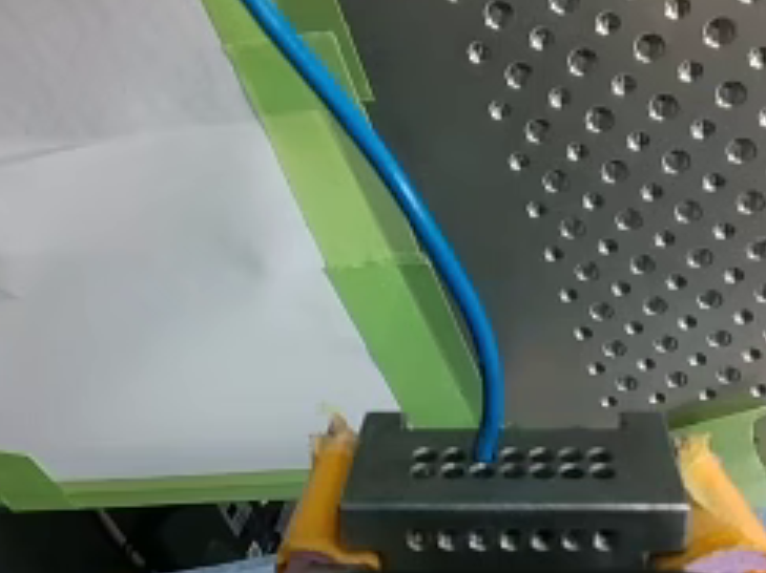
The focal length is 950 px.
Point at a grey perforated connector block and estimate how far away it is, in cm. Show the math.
Pixel: (578, 499)
Endpoints: (345, 491), (682, 491)
Apparent size = 682 − 345 = 337 px
Physical size ≈ 3.9 cm
Depth = focal length × physical size ÷ apparent size = 950 × 3.9 ÷ 337 = 11.0 cm
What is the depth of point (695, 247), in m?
0.326
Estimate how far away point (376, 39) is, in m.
0.294
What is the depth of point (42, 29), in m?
0.323
